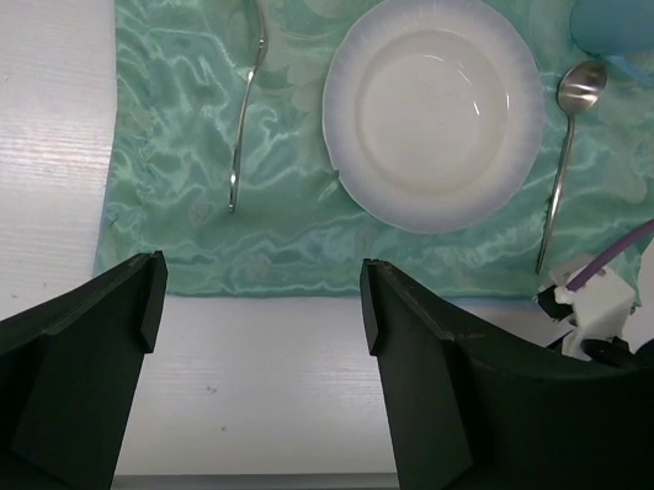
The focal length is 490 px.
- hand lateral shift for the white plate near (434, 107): Right: 14.6 cm.
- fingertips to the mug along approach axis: 31.3 cm.
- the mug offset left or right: Right: 29.9 cm.
